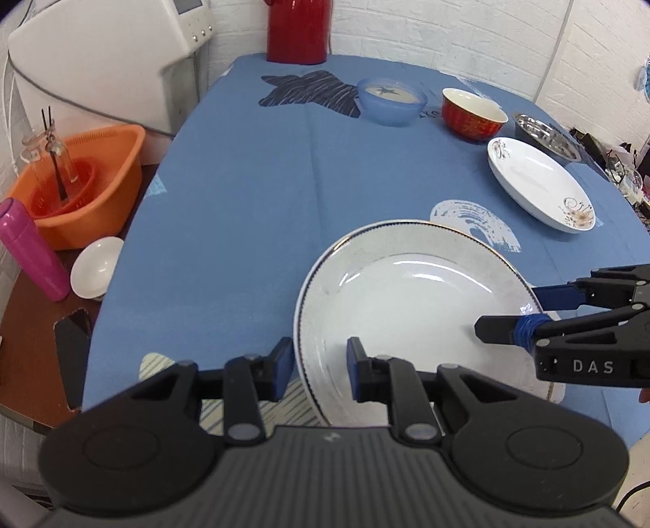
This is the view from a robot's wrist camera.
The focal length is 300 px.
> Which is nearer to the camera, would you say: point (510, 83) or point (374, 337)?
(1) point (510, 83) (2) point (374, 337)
(2)
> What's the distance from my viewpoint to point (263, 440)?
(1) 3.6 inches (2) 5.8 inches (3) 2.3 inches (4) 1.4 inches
(3)
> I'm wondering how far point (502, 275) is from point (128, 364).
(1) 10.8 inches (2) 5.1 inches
(1)
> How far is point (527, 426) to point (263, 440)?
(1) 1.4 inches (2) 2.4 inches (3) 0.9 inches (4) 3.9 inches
(2)
